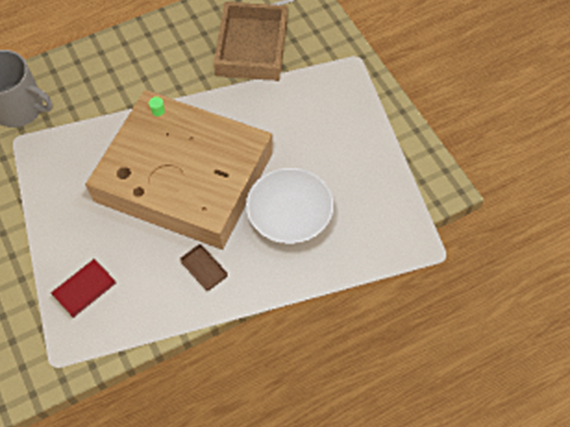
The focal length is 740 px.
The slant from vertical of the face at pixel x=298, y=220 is 88 degrees.
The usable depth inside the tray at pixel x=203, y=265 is 8 millimeters.
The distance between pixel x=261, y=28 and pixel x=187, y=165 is 329 millimeters.
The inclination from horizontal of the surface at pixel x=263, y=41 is 0 degrees.
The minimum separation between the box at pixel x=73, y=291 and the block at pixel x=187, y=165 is 88 millimeters.
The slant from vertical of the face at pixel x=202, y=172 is 90 degrees.
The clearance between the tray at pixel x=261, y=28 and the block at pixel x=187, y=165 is 102 millimeters.
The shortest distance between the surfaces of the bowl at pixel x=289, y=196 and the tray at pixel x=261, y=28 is 194 millimeters.
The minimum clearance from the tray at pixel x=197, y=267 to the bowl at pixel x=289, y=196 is 72 millimeters.
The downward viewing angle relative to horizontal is 60 degrees.
